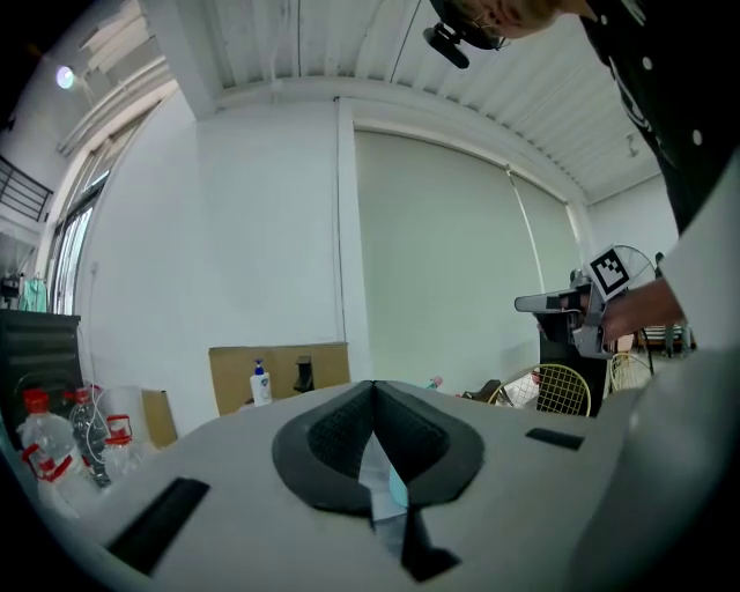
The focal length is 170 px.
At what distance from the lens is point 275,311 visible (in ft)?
2.231

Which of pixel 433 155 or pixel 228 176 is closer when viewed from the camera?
pixel 228 176

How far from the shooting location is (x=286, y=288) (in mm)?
700

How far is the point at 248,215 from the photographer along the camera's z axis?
2.306 ft

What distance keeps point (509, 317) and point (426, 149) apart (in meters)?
1.546

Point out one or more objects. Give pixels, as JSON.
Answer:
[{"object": "teal spray bottle", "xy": [396, 487]}]

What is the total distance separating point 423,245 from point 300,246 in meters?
0.734

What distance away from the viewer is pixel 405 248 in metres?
1.031

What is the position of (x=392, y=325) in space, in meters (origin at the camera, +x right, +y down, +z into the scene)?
(0.120, 0.180, 0.958)

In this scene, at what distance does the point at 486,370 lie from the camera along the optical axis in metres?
1.044

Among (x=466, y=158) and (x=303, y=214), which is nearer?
(x=303, y=214)

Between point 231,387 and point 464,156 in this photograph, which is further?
point 464,156

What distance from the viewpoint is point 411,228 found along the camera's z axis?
1057 mm

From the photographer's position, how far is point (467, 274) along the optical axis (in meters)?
1.100

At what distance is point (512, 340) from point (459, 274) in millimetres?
728

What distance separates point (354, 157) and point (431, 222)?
25.04 inches

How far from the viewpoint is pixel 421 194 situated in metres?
1.115

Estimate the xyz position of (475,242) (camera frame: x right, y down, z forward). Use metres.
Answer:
(0.779, -0.381, 1.157)
